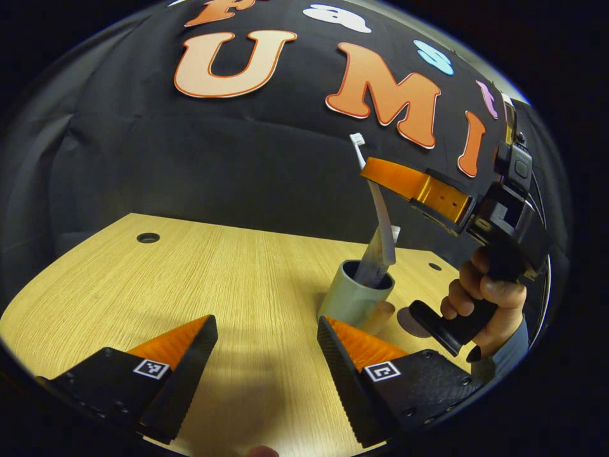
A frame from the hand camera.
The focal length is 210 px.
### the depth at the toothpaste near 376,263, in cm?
approximately 23.6 cm

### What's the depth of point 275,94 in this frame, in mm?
approximately 393 mm

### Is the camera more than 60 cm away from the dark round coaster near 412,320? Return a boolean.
false

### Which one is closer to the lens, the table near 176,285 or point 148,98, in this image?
the table near 176,285

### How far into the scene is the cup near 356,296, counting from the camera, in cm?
approximately 22.5 cm

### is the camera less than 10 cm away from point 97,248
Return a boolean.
false

